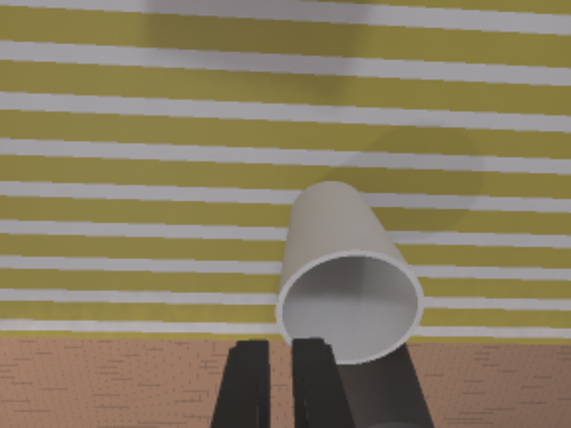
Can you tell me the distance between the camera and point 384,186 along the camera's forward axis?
11.63 inches

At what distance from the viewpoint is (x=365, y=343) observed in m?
0.250

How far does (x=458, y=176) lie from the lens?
293 millimetres

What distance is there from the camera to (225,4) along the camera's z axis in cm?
23.9

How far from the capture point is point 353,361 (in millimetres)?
245

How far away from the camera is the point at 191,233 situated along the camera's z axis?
0.309 meters

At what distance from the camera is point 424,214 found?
12.07 inches

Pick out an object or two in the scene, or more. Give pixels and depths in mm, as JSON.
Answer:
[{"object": "cup", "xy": [345, 289], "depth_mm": 282}]

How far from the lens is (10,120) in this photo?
0.875 ft
